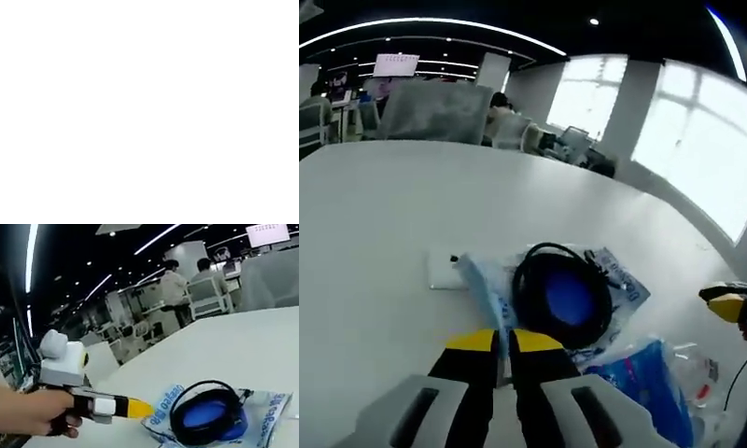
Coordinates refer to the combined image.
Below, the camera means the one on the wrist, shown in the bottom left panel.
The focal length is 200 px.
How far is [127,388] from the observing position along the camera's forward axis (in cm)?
57.5

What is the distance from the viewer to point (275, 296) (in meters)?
0.813

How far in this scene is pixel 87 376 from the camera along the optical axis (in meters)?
2.113

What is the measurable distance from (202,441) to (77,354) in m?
0.208

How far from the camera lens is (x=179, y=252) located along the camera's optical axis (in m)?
5.276

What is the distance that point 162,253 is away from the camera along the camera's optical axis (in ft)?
18.267

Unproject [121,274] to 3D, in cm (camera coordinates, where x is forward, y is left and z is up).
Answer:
(593.3, 93.9, 180.3)

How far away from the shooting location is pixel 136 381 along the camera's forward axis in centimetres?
59.3

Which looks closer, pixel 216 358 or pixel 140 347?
pixel 216 358

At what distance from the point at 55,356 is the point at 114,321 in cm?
554.1

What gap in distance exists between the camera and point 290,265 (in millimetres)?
733

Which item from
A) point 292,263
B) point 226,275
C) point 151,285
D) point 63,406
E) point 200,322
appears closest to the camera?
point 63,406

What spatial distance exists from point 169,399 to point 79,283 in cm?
632.1

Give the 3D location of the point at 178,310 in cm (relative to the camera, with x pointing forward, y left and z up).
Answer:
(386.4, -53.7, 48.5)

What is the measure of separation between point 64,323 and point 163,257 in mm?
3327

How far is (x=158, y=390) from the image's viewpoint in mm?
468

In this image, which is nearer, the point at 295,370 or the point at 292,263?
the point at 295,370
